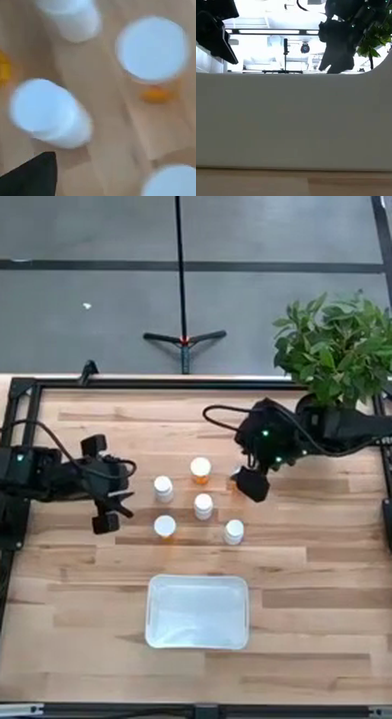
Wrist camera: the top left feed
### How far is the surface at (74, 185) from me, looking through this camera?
Approximately 25 centimeters.

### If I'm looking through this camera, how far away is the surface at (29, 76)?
29 centimeters, roughly.

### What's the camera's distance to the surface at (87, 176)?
Its depth is about 25 centimeters.

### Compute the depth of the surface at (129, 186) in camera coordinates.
The surface at (129, 186) sits about 24 centimeters away.

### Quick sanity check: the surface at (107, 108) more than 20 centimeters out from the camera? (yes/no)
Yes

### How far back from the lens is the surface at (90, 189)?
Looks like 25 centimeters.

